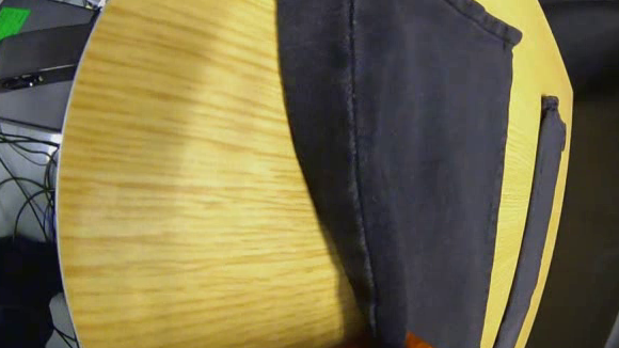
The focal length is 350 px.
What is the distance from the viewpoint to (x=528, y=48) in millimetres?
260

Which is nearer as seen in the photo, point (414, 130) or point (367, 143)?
point (367, 143)

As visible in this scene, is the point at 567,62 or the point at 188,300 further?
the point at 567,62

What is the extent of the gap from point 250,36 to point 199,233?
61 mm

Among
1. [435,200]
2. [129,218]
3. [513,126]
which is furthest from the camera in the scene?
[513,126]

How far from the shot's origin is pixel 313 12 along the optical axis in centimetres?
9.3

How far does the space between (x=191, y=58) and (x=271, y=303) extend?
0.08m

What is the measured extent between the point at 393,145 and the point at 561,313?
0.64 m

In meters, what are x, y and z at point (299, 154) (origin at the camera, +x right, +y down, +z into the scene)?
(-0.003, -0.007, 0.105)

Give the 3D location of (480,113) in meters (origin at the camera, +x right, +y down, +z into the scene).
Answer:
(0.097, -0.042, 0.176)

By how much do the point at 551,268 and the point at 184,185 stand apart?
674 mm

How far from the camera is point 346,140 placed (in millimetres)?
101

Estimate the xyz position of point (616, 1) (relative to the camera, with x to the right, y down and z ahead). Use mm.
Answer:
(550, -416, 377)

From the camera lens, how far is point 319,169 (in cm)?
10.6

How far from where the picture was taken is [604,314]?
39.6 cm

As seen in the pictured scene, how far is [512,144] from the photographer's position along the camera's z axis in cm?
24.0

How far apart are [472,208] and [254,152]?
0.451 feet

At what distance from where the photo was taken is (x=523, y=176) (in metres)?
0.28

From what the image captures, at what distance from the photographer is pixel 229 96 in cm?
8.7

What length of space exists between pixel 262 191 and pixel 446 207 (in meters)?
0.10

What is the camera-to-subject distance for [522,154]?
0.26 metres

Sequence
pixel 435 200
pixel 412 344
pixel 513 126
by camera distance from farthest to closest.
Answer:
pixel 513 126
pixel 435 200
pixel 412 344

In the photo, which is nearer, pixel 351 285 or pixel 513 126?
pixel 351 285
